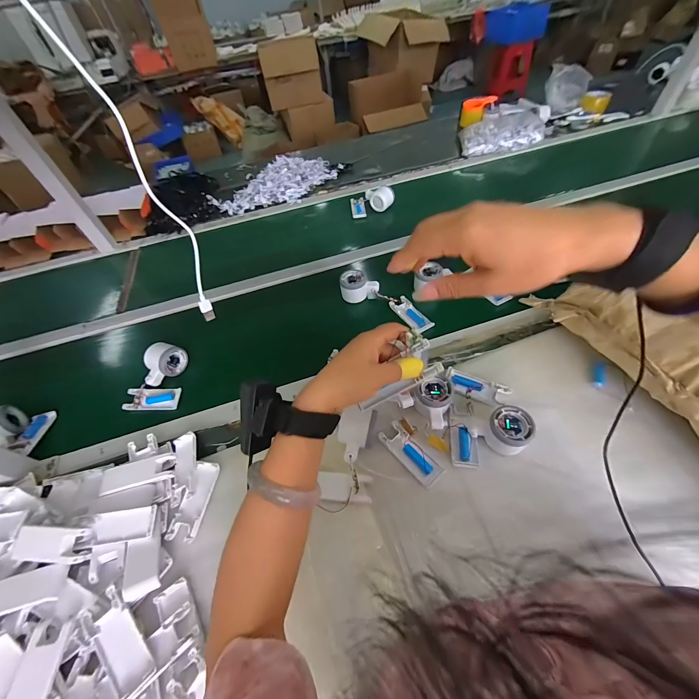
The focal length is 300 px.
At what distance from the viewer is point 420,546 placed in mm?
394

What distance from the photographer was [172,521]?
16.84 inches

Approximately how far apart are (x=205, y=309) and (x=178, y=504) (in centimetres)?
29.2

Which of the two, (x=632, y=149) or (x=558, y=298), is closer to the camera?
(x=558, y=298)

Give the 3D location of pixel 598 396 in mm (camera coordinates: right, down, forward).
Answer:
(400, 75, 489)

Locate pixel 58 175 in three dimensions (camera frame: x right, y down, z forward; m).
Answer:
(-0.726, -0.434, 0.761)

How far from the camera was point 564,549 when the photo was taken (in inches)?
14.58

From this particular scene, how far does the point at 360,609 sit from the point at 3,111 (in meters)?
1.15

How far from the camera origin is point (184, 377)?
28.25 inches

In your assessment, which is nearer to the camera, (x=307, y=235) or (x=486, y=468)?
(x=486, y=468)

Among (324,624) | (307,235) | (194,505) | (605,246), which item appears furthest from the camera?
(307,235)

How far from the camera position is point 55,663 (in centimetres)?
32.6

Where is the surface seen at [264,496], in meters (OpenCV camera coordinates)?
(-0.075, 0.130, 0.269)

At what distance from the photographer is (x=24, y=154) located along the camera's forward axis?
0.70 meters

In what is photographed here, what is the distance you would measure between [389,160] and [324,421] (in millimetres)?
1308

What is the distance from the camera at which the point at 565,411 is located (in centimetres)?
53.7

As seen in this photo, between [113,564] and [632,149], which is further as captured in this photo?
[632,149]

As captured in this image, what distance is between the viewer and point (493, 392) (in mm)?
505

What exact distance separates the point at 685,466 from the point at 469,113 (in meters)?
1.34

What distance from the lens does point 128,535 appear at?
1.327 feet

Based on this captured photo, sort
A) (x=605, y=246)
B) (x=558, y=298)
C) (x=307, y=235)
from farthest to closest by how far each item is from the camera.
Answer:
(x=307, y=235) > (x=558, y=298) > (x=605, y=246)

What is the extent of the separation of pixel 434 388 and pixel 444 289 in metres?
0.25

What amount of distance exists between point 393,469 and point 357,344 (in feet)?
0.77
